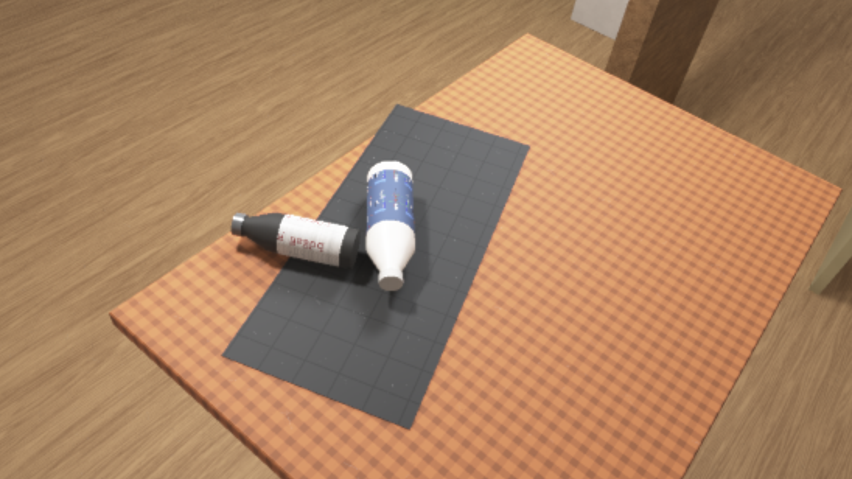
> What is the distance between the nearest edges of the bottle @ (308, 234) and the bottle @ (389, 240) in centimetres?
0.8
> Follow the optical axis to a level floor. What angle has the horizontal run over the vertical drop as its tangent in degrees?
43
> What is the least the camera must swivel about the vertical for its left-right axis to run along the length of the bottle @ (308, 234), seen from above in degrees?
11
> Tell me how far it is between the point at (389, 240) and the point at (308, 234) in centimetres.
10.2
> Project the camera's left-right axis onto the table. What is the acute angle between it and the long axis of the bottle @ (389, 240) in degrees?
88
